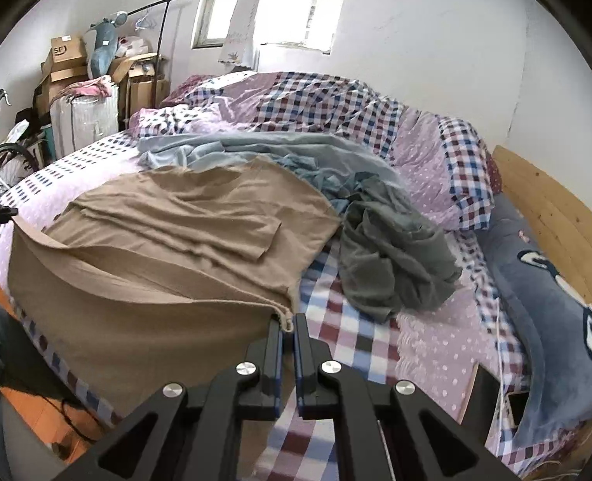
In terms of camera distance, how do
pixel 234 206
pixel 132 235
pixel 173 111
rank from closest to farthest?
1. pixel 132 235
2. pixel 234 206
3. pixel 173 111

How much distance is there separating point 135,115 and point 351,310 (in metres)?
1.182

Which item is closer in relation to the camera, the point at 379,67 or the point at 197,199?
the point at 197,199

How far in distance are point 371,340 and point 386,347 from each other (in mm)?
24

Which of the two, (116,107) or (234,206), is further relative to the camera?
(116,107)

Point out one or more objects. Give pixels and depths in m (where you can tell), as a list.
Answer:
- checked quilt (330, 102): 0.846 m
- bicycle wheel (8, 165)
- tan shirt (182, 230): 0.350 m
- dark grey garment (392, 250): 0.369 m
- blue pillow (543, 284)

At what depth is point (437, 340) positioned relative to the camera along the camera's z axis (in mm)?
301

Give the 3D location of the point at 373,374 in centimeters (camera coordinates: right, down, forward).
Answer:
(9.7, 16.1, 24.8)

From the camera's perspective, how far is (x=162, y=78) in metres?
1.248

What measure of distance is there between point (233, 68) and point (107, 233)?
1247 mm

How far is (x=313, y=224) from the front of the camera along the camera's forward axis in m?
0.423

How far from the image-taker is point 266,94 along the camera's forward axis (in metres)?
0.854

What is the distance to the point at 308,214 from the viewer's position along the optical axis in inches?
16.94

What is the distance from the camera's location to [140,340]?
0.123 m

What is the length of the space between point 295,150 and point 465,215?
571 millimetres

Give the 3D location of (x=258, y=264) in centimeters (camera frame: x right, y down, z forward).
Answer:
(-5.4, 3.5, 34.0)

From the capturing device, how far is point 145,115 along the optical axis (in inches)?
31.04

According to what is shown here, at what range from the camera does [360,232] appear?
0.413m
